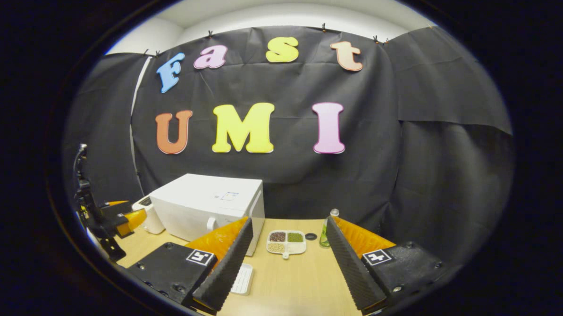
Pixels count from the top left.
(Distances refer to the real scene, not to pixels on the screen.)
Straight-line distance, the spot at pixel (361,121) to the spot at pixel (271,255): 86.1 cm.
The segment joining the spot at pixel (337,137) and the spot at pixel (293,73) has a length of 47.7 cm.
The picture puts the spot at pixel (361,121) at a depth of 72.7 cm.
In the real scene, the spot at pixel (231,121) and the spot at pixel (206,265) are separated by 80.9 cm, point to point.
